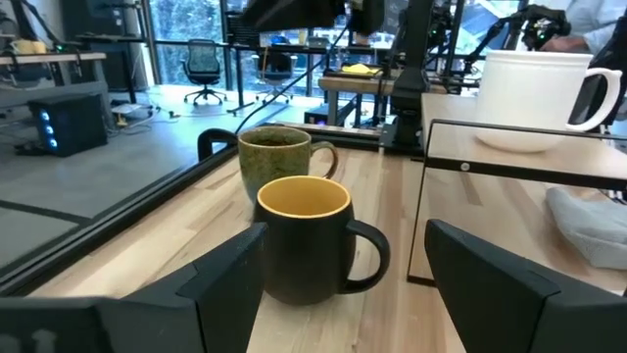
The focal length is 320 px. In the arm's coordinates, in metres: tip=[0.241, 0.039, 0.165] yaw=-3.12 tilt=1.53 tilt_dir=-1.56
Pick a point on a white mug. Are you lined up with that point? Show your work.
White mug: at (532, 79)
Where the gripper would land, going straight down: below the image
Gap right in the image ≈ 0.187 m
Gap up in the image ≈ 0.207 m
Image right, in the arm's axes = (cos(yaw), sin(yaw)) = (cos(-3.12), sin(-3.12)) = (-1.000, -0.022)
Image up, in the arm's axes = (-sin(yaw), cos(yaw)) = (0.022, -1.000)
Move = gap right * image right + gap up * image up = 0.187 * (-1.000, -0.022) + 0.207 * (0.022, -1.000) = (-0.182, -0.211) m
Target = tip + move = (0.241, 0.039) + (-0.182, -0.211) = (0.059, -0.172) m
Distance to move = sqrt((-0.182)^2 + (-0.211)^2) = 0.279 m
Lined up (within 0.02 m)? 0.279 >= 0.02, so no
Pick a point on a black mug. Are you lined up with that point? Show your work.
Black mug: at (304, 206)
Where the gripper would land, going straight down: below the image
Gap right in the image ≈ -0.017 m
Gap up in the image ≈ 0.210 m
Image right, in the arm's axes = (cos(yaw), sin(yaw)) = (cos(-3.12), sin(-3.12)) = (-1.000, -0.022)
Image up, in the arm's axes = (-sin(yaw), cos(yaw)) = (0.022, -1.000)
Move = gap right * image right + gap up * image up = -0.017 * (-1.000, -0.022) + 0.210 * (0.022, -1.000) = (0.022, -0.210) m
Target = tip + move = (0.241, 0.039) + (0.022, -0.210) = (0.263, -0.171) m
Distance to move = sqrt(0.022^2 + (-0.210)^2) = 0.211 m
Lined up (within 0.02 m)? 0.211 >= 0.02, so no
